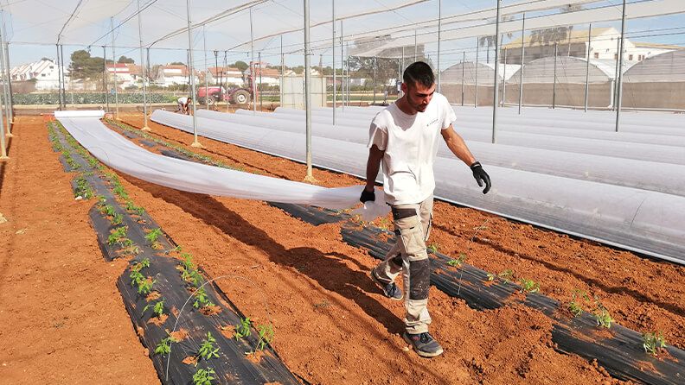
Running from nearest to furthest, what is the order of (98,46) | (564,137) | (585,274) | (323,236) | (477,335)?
(477,335)
(585,274)
(323,236)
(564,137)
(98,46)

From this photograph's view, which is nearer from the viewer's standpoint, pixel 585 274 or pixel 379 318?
pixel 379 318

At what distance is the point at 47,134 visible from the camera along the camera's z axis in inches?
637

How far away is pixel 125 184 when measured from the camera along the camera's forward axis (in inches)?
311

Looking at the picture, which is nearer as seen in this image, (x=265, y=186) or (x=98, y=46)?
(x=265, y=186)

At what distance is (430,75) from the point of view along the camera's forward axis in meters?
2.82

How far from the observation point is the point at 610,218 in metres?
4.86

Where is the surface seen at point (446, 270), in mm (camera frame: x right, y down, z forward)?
(786, 590, 4020)

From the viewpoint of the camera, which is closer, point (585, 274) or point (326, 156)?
point (585, 274)

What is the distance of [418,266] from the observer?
3.00m

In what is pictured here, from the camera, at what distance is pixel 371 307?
352cm

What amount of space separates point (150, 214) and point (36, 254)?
141 centimetres

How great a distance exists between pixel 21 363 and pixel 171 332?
0.79m

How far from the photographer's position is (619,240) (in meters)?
4.77

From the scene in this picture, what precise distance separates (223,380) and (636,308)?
271 cm

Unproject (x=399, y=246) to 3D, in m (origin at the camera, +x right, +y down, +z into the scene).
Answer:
(0.33, 0.32, 3.11)

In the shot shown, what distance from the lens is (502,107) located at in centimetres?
2088

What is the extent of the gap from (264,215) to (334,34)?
331 inches

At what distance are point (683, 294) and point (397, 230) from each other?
2307 mm

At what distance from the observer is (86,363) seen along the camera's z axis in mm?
2865

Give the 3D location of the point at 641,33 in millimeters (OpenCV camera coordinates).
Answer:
(9449, -5046, 16859)

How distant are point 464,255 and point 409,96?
196cm

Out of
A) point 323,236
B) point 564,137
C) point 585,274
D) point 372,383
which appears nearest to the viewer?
point 372,383
